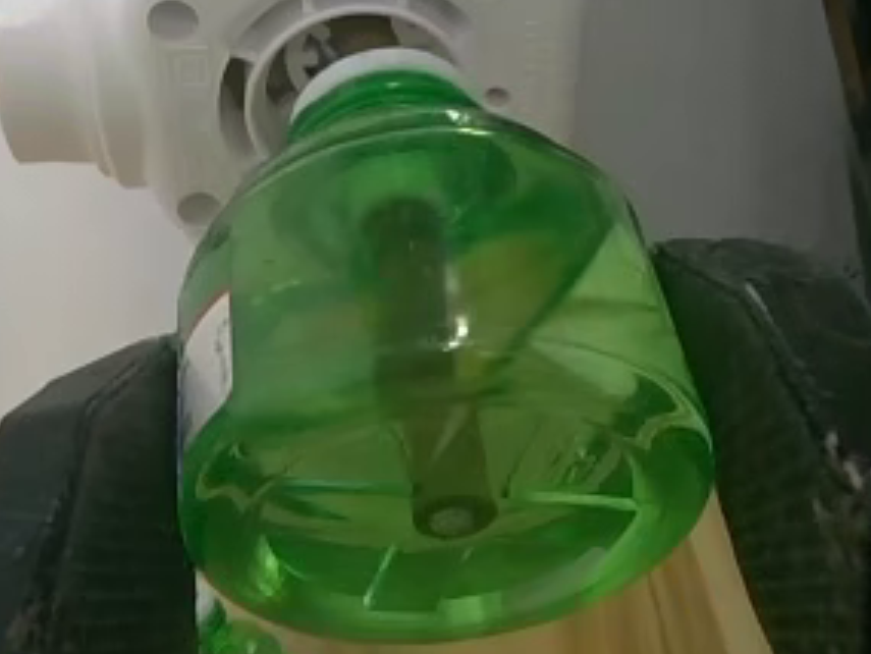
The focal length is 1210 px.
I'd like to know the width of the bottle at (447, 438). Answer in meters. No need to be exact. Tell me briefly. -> A grasp on the bottle at (447, 438) requires a jaw opening of about 0.04m.
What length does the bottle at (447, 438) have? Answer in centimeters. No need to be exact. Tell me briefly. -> The actual length of the bottle at (447, 438) is close to 6cm.
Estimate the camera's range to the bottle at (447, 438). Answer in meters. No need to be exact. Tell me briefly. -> The bottle at (447, 438) appears at a camera distance of 0.09m.
